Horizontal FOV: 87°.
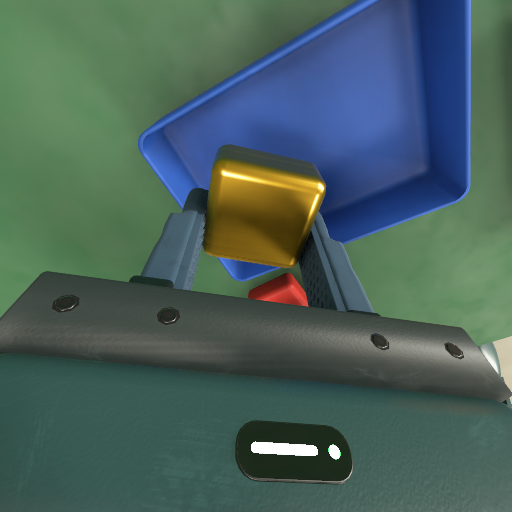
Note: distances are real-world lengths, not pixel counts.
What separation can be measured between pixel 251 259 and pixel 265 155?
4.9 centimetres

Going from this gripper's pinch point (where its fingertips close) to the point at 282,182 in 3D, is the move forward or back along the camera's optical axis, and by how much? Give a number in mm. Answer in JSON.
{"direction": "back", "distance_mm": 41}

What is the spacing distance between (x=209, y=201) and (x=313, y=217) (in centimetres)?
4.6

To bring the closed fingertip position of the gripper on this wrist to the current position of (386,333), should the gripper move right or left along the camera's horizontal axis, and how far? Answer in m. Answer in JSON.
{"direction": "right", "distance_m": 0.034}

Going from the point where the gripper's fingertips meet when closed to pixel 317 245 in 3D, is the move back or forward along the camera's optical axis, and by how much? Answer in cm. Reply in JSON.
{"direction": "back", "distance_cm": 3.1}

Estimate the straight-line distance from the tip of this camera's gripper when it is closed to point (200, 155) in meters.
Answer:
0.090

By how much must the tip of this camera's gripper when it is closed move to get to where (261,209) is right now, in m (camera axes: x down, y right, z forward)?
(0.003, 0.003, -0.034)

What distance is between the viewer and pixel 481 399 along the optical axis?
0.197 feet

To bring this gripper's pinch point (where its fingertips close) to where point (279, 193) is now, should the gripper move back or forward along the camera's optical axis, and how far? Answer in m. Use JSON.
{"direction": "back", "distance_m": 0.039}

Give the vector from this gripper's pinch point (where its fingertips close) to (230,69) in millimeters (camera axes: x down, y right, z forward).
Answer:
(-100, -16, 27)

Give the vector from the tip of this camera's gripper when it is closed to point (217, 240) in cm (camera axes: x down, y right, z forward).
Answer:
(1.6, -1.7, -2.5)

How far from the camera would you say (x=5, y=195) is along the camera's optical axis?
23.0 centimetres

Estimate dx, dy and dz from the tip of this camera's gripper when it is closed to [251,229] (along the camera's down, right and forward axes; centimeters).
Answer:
(1.1, -0.1, -2.8)

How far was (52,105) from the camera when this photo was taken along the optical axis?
189 mm

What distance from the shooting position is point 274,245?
0.128 m

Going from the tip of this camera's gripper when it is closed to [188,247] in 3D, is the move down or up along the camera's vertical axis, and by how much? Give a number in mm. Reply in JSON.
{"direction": "down", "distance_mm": 20}

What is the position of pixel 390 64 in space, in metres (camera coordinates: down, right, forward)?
(-0.124, 0.087, 0.175)

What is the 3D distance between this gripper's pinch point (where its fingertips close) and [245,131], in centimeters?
8.4

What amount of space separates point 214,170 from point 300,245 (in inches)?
2.06

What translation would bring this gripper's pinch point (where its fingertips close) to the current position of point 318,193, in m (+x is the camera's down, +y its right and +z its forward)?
(-0.003, 0.027, -0.038)
